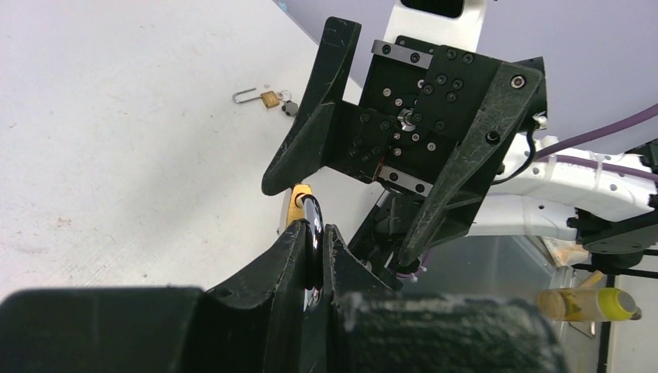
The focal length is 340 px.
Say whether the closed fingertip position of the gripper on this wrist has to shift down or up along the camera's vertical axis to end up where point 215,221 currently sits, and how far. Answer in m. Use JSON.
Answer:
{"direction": "down", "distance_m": 0.032}

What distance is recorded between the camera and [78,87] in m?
0.51

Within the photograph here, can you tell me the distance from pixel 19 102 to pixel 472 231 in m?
0.68

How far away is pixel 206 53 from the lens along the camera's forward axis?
2.041ft

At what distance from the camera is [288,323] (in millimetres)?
76

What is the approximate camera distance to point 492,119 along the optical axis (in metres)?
0.17

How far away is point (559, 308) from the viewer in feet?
2.59

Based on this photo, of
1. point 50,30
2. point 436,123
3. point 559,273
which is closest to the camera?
point 436,123

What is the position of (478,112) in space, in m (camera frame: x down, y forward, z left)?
(-0.042, 0.178, -0.080)

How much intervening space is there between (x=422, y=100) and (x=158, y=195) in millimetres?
444

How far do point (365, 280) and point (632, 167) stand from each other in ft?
1.38

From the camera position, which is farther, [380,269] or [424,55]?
[380,269]

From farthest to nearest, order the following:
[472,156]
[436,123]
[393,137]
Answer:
[393,137] > [436,123] > [472,156]

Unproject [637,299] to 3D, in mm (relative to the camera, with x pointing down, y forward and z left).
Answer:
(722, 2208, -2063)

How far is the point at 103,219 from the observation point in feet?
1.54

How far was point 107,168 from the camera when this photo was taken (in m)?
0.49

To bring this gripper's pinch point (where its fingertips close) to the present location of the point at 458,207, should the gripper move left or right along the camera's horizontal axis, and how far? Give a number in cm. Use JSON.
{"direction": "right", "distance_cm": 8.5}

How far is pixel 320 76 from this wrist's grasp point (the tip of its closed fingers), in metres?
0.10

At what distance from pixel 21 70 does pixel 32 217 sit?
0.728 feet

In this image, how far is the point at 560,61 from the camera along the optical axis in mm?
570

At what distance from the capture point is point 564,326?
32.36 inches

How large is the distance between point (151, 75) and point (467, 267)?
740 mm

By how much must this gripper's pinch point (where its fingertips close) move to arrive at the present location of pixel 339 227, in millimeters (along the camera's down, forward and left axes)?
(52, 486, -28)

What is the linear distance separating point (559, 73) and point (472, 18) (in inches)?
20.17

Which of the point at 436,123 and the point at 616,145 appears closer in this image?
the point at 436,123

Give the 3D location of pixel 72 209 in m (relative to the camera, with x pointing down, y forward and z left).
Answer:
(0.026, 0.458, 0.351)

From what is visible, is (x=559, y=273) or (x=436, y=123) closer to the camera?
(x=436, y=123)
